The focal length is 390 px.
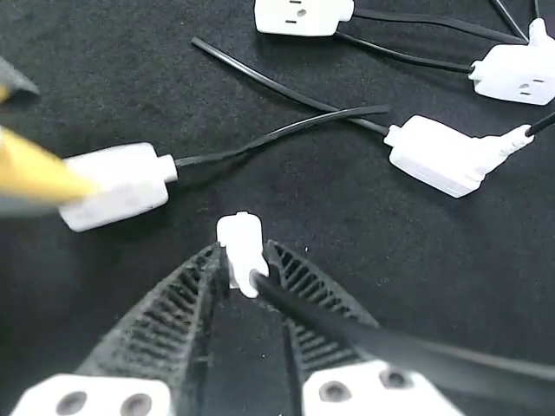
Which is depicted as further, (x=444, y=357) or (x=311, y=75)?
(x=311, y=75)

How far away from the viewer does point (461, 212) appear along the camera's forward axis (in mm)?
231

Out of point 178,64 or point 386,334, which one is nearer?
point 386,334

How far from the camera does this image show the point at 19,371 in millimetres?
181

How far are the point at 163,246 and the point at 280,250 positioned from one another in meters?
0.09

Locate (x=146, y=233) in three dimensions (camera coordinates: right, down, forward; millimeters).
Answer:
(-65, 16, 204)

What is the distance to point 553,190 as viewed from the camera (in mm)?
243

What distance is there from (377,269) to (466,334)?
0.06 m

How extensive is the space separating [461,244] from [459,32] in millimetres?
146

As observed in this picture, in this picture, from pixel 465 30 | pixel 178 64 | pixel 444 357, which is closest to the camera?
pixel 444 357

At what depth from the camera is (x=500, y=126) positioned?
25.1 centimetres

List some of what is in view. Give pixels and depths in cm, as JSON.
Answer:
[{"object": "small plug", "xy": [241, 246], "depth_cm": 13.5}]

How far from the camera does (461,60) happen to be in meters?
0.26

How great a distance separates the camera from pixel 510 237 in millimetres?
231

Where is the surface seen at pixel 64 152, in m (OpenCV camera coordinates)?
(-0.110, -0.027, 0.210)

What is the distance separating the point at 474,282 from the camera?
221mm

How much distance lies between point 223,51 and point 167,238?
11.8 cm

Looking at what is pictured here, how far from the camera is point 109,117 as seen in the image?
0.22m
